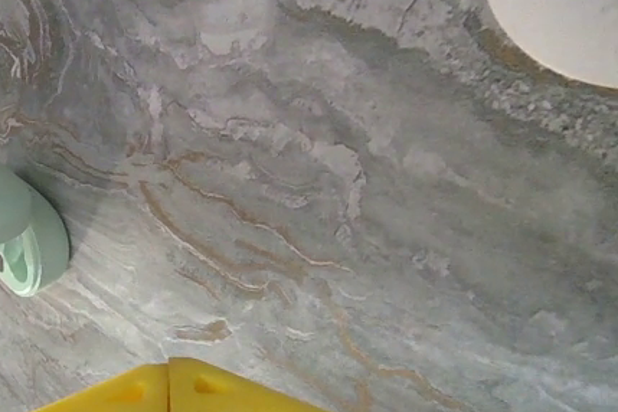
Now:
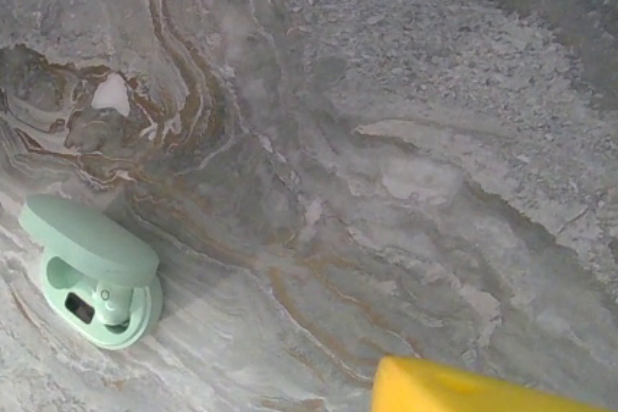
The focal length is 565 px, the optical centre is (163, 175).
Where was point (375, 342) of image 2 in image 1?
[249, 241]
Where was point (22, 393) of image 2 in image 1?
[19, 359]
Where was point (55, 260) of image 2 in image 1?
out of view
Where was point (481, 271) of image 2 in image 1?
[328, 118]
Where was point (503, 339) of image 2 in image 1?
[373, 202]
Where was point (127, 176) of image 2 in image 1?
[16, 123]
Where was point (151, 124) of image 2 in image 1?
[15, 60]
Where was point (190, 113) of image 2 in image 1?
[36, 34]
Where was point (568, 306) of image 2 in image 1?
[436, 133]
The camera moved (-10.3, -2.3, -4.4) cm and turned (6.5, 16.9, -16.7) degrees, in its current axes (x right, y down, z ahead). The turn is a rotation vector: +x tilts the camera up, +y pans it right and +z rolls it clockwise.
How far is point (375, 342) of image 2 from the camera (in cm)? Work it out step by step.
Match in image 1: (249, 241)
Lens distortion: small
With the camera's turn undone = (249, 241) rotated by (-6.5, -16.9, 16.7) degrees = (50, 305)
Shift in x = 50 − 375 = -325 px
Pixels from centre = 50 − 163 = -113 px
Depth = (focal length × move right − pixels from centre × move ahead) / shift = (565 × (-10.3) − (-113) × (-4.4)) / (-325) = (-5819.5 − 497.2) / (-325) = -6316.7 / (-325) = 19.4 cm
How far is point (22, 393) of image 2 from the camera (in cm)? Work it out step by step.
Match in image 1: (19, 359)
Lens distortion: small
With the camera's turn undone = (19, 359) rotated by (-6.5, -16.9, 16.7) degrees = (-259, 380)
Shift in x = -259 − 22 = -281 px
Pixels from centre = -259 − 163 = -422 px
Depth = (focal length × move right − pixels from centre × move ahead) / shift = (565 × (-10.3) − (-422) × (-4.4)) / (-281) = (-5819.5 − 1856.8) / (-281) = -7676.3 / (-281) = 27.3 cm
